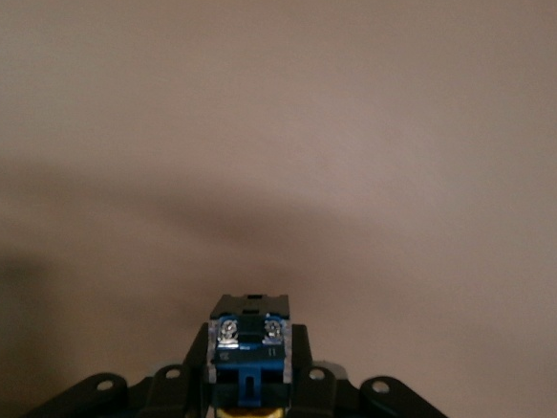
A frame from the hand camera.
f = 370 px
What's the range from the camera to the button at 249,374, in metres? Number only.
0.121

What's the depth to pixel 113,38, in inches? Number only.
13.1

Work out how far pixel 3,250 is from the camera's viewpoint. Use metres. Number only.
0.355

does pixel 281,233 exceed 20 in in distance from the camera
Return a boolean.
False

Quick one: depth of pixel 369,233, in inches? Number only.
13.1

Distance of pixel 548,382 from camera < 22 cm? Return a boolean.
False

